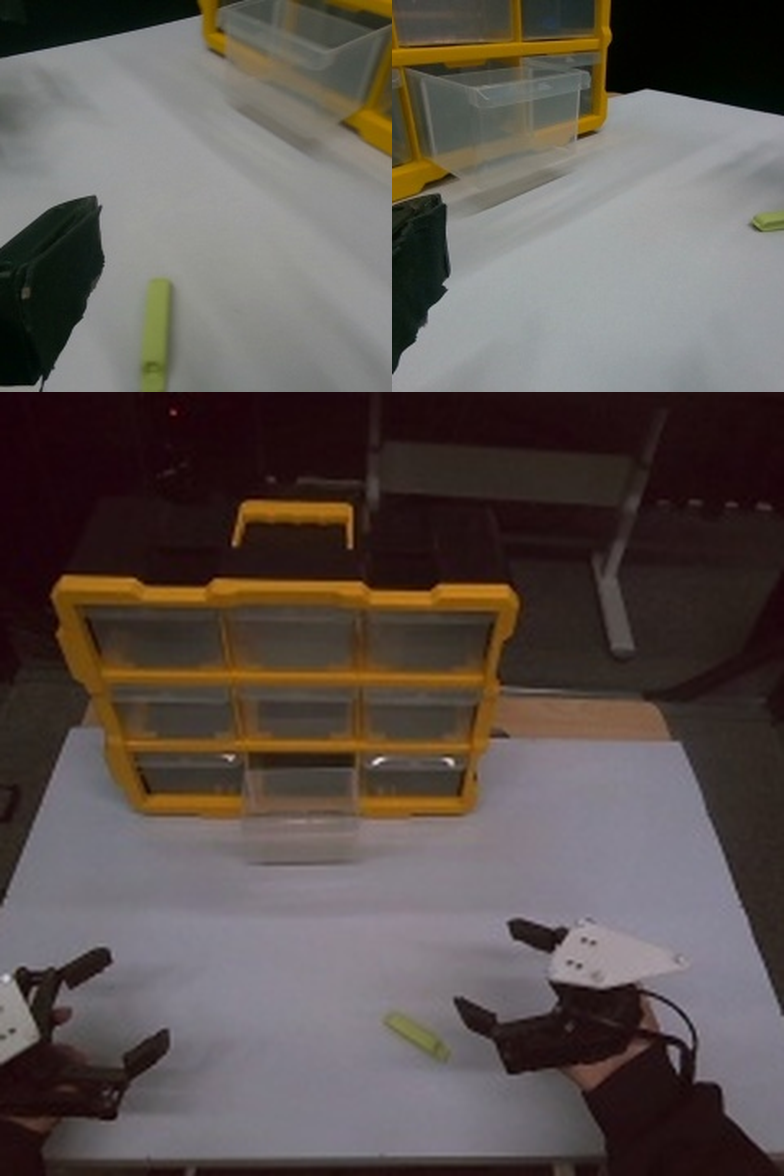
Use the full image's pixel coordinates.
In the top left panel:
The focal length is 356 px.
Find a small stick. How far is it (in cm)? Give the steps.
Position in the image: (155, 332)
Edge pixels: (142, 334), (169, 335)
Span in the image = √((169 − 142)² + (335 − 334)²) = 27 px
True span ≈ 1.5 cm
Depth = focal length × true span / span in the image = 356 × 1.5 / 27 = 19.8 cm
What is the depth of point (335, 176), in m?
0.308
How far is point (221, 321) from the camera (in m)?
0.212
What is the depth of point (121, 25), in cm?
53.8
